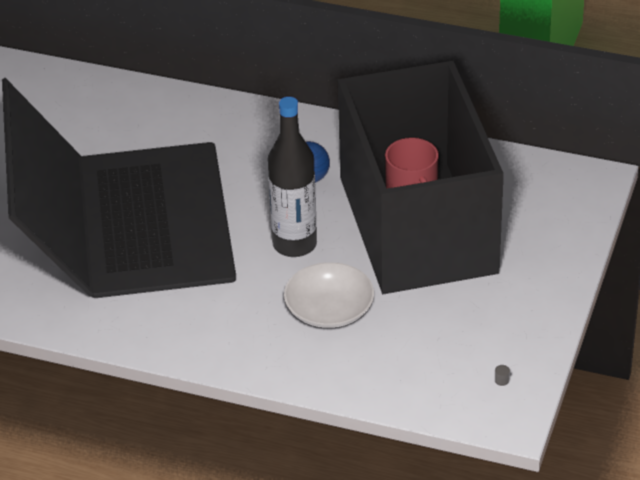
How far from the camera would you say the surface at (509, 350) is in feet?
11.3 feet.
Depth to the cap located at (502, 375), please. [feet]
11.0 feet.
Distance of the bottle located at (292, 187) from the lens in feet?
11.5 feet.
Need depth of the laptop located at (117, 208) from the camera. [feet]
12.1 feet.
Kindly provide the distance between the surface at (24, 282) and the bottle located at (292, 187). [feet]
1.6 feet.
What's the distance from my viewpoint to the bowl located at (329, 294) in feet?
11.6 feet.
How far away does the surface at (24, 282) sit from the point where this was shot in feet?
11.7 feet.
